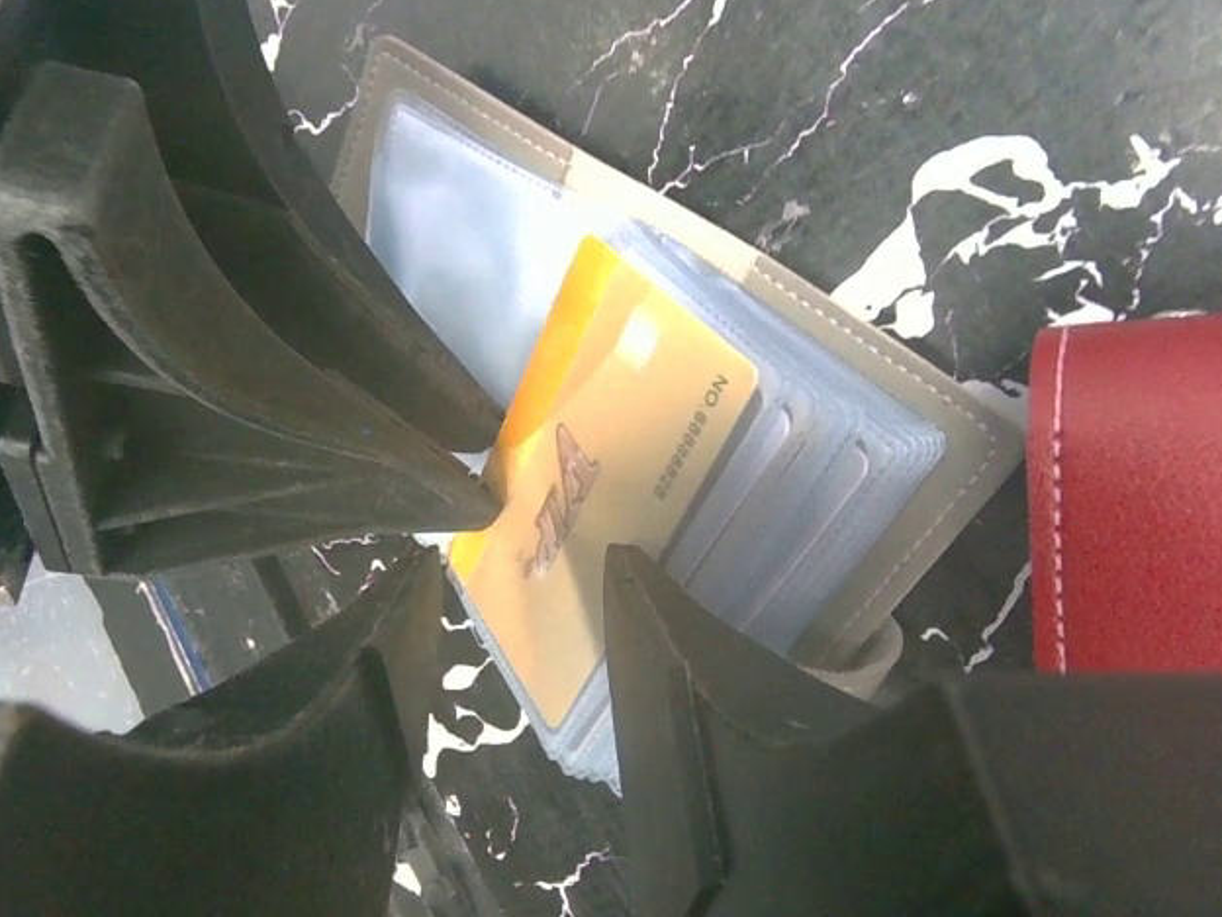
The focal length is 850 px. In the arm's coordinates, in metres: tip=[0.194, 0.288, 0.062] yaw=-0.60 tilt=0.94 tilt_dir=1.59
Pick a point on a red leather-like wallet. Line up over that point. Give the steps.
Red leather-like wallet: pixel (1197, 412)
Spot straight below the gripper: (591, 538)
Error right in the picture ≈ 0.092 m
Error up in the picture ≈ 0.030 m
Picture right, in the arm's axes = (cos(yaw), sin(yaw)) = (cos(-0.60), sin(-0.60)) = (0.825, -0.565)
Picture up, in the arm's axes = (-sin(yaw), cos(yaw)) = (0.565, 0.825)
Move = error right × picture right + error up × picture up = 0.092 × (0.825, -0.565) + 0.030 × (0.565, 0.825) = (0.093, -0.027) m
New position = tip + move = (0.194, 0.288) + (0.093, -0.027) = (0.287, 0.261) m
Length of the move = √(0.093² + (-0.027)²) = 0.097 m
Lined up before moving (within 0.02 m)? 0.097 ≥ 0.02, so no
